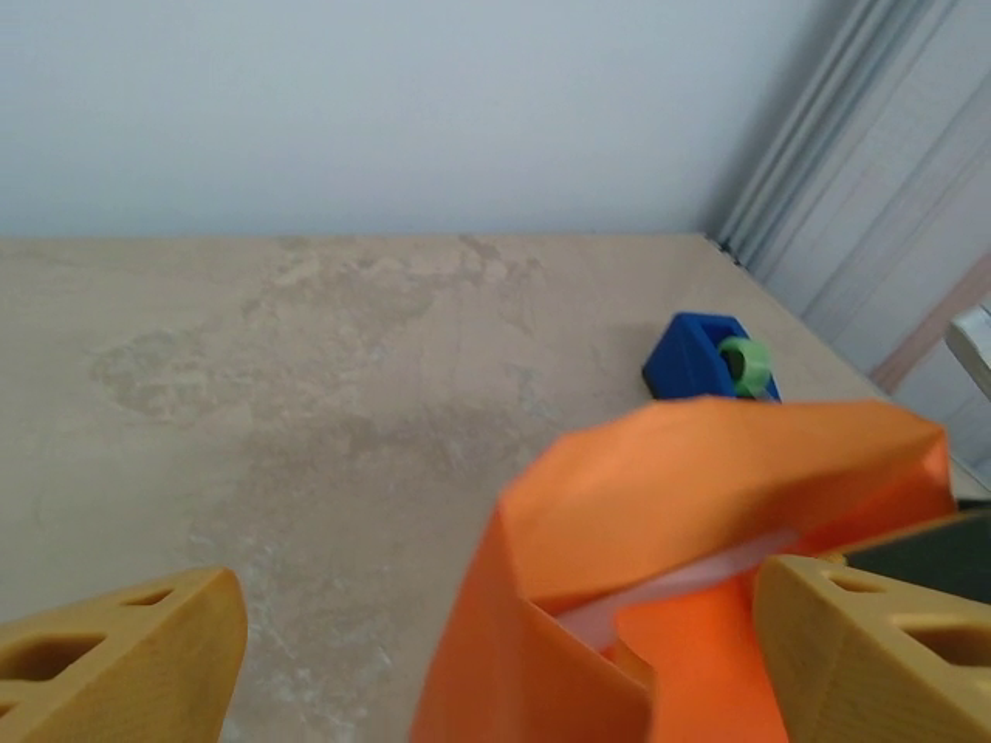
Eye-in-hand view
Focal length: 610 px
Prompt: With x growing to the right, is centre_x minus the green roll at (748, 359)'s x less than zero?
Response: yes

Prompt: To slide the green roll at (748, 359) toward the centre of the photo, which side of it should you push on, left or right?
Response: right

